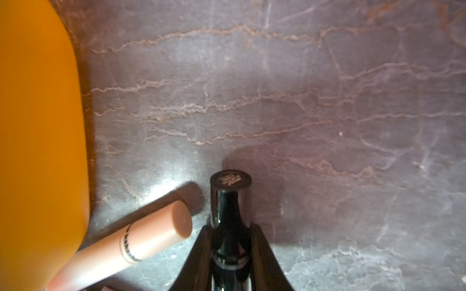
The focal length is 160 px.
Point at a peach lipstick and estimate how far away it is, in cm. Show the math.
Location: (141, 241)
Endpoints: (109, 235), (125, 268)
Size in the image = sqrt((125 - 109)^2 + (268 - 235)^2) = 37 px
Actual size ≈ 1.8 cm
Distance from the camera = focal length * actual size / size in the image = 160 * 1.8 / 37 = 7.8 cm
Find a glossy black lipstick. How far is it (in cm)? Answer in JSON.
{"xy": [230, 201], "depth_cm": 7.1}
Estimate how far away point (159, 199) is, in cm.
9.4
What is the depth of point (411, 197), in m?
0.090
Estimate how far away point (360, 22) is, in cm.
7.3
